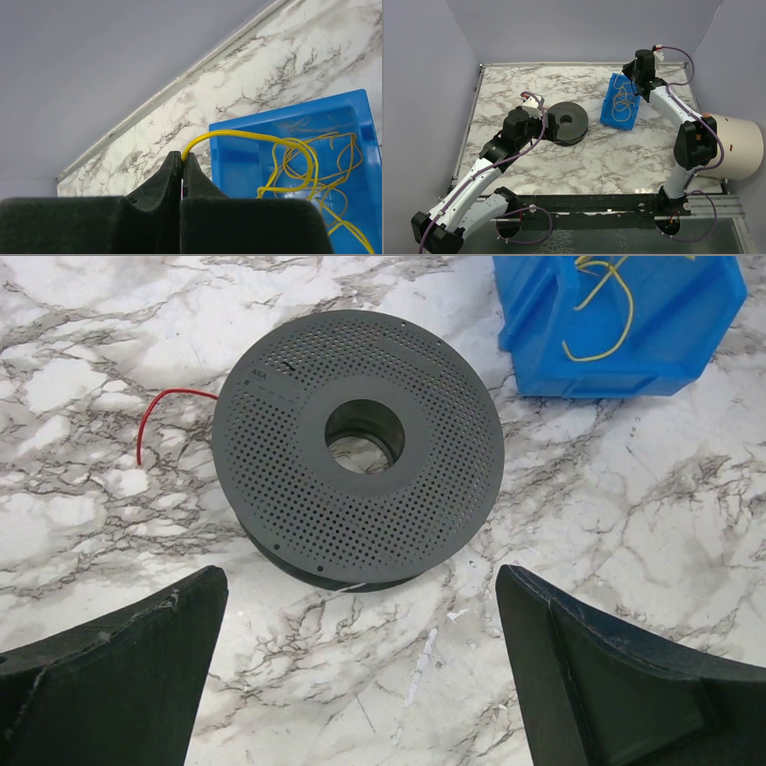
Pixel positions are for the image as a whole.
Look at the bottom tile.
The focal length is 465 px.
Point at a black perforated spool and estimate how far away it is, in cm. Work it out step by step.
Pixel: (282, 459)
Endpoints: (292, 320), (423, 572)
Size in the image = √((423 − 292)² + (572 − 320)²) = 284 px
True size ≈ 19.8 cm
Distance from the camera = focal length × true size ÷ size in the image = 465 × 19.8 ÷ 284 = 32.4 cm
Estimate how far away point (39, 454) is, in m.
0.338
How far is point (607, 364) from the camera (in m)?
0.378
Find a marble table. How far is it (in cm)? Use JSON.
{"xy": [678, 523], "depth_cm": 41.7}
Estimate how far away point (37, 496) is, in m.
0.330
